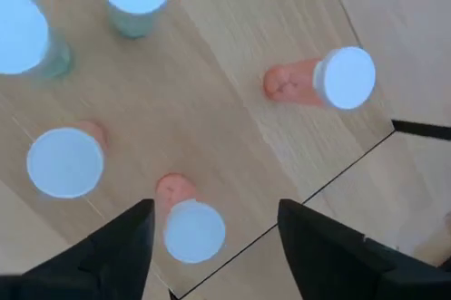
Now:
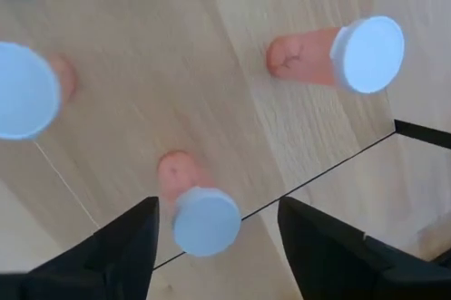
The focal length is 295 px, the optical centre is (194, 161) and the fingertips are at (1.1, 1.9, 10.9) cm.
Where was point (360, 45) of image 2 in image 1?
[336, 73]
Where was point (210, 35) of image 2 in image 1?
[211, 77]
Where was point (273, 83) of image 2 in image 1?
[271, 107]
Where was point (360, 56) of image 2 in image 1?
[337, 79]
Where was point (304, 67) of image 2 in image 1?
[295, 92]
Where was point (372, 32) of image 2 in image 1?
[344, 61]
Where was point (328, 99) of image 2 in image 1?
[323, 113]
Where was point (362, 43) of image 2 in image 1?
[338, 72]
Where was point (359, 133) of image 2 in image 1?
[360, 138]
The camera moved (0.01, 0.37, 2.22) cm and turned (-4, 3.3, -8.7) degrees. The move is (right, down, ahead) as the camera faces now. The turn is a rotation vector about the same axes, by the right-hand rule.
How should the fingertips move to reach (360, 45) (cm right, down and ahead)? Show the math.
Same point in image 1: (336, 73)
Lens distortion: small
Without the rotation = (336, 73) rotated by (4, -3.3, 8.7) degrees = (331, 74)
Disparity in x = 331 - 360 = -29 px
Pixels from centre = 331 - 194 = 137 px
Depth = (focal length * move right - pixels from centre * move ahead) / disparity = (295 * 0.01 - 137 * 2.22) / (-29) = (2.95 - 304.14) / (-29) = -301.19 / (-29) = 10.4 cm
Right of the camera = (x - centre x) * depth / focal length = (360 - 194) * 10.4 / 295 = 5.9 cm
Down from the camera = (y - centre y) * depth / focal length = (45 - 161) * 10.4 / 295 = -4.1 cm
Offset = (right, down, depth) - fingertips = (5.9, -4.1, 10.4) - (1.1, 1.9, 10.9) = (4.8, -6.0, -0.5) cm
Between the fingers? no
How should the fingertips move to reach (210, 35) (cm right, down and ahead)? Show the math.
Same point in image 1: (211, 77)
Lens distortion: small
Without the rotation = (211, 77) rotated by (4, -3.3, 8.7) degrees = (209, 57)
Disparity in y = 57 - 35 = 22 px
Pixels from centre = 57 - 161 = -104 px
Depth = (focal length * move down - pixels from centre * move ahead) / disparity = (295 * 0.37 - (-104) * 2.22) / 22 = (109.15 - (-230.88)) / 22 = 340.03 / 22 = 15.5 cm
Right of the camera = (x - centre x) * depth / focal length = (210 - 194) * 15.5 / 295 = 0.8 cm
Down from the camera = (y - centre y) * depth / focal length = (35 - 161) * 15.5 / 295 = -6.6 cm
Offset = (right, down, depth) - fingertips = (0.8, -6.6, 15.5) - (1.1, 1.9, 10.9) = (-0.3, -8.5, 4.6) cm
Between the fingers? no
